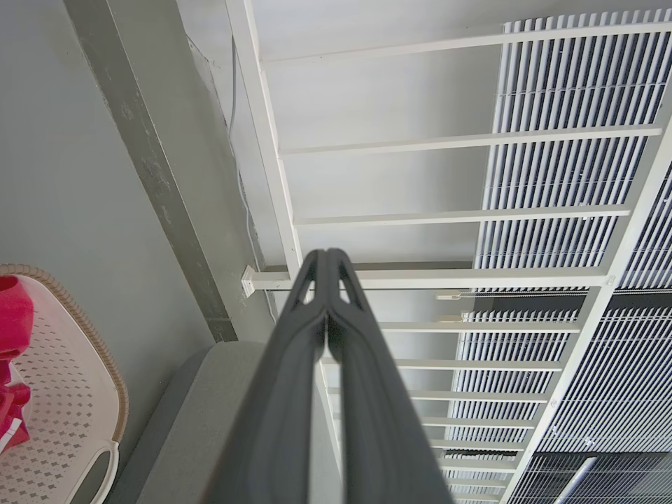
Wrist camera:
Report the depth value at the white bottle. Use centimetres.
not in this picture

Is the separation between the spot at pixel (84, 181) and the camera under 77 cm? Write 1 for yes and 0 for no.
1

